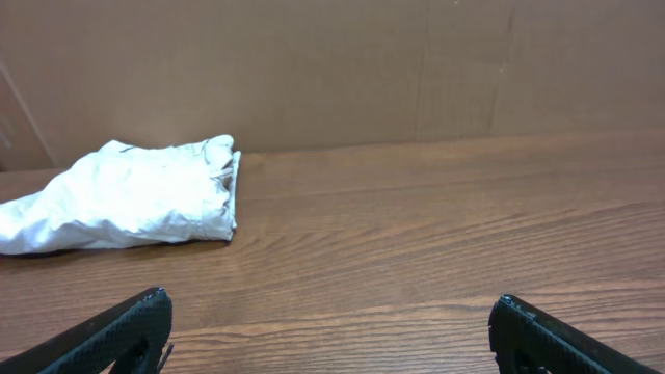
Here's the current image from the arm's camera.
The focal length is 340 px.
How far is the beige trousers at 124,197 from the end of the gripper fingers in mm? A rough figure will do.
401
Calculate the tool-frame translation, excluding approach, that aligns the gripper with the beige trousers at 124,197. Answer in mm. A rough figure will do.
left: 254 / down: 117
